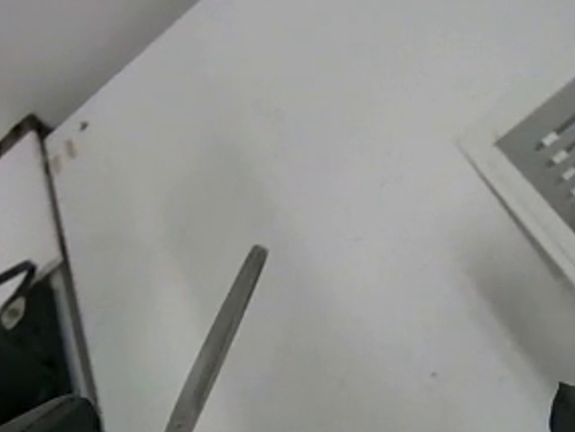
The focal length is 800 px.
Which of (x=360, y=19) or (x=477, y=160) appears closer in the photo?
(x=477, y=160)

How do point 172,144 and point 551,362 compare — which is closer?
point 551,362

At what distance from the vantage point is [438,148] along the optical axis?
19.15 inches

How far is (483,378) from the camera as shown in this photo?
39.0cm

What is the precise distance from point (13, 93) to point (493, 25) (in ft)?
1.564

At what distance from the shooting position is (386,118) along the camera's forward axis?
0.526 m

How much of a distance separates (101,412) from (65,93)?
1.221 ft

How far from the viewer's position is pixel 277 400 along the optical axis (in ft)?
1.508

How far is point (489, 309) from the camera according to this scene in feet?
1.340

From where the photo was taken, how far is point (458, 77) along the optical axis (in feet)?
1.660

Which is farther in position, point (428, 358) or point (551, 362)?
point (428, 358)

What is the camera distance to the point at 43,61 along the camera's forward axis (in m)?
0.779

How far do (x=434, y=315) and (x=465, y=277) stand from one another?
0.027 metres

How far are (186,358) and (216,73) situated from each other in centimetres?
25.3

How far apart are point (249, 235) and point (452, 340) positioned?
7.22 inches

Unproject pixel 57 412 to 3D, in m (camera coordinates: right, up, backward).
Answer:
(-0.038, -0.033, -0.132)

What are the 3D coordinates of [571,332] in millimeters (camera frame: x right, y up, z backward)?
(138, -56, -374)

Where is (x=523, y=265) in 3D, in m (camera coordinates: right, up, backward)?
(0.124, -0.026, -0.410)

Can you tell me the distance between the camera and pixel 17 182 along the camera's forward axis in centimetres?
76.4

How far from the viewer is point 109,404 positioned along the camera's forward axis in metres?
0.542

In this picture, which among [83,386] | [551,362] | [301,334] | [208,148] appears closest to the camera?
[551,362]

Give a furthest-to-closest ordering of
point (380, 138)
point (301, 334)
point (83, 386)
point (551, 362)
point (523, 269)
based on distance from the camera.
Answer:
1. point (83, 386)
2. point (380, 138)
3. point (301, 334)
4. point (523, 269)
5. point (551, 362)

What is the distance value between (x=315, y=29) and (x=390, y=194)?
18.6cm
